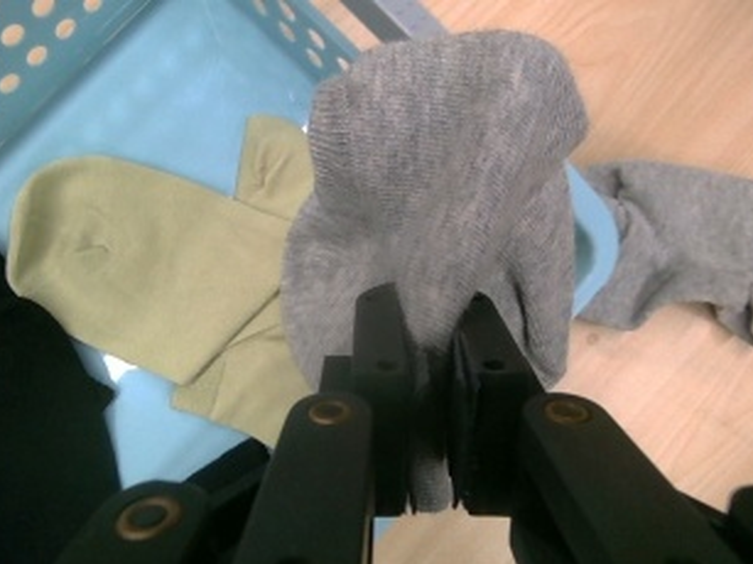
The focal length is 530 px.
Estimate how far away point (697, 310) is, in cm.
26.3
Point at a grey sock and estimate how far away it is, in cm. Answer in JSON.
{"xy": [450, 123], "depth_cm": 8.6}
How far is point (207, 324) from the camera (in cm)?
22.3
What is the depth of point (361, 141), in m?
0.086
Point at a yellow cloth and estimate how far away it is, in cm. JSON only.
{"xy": [145, 258], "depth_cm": 22.3}
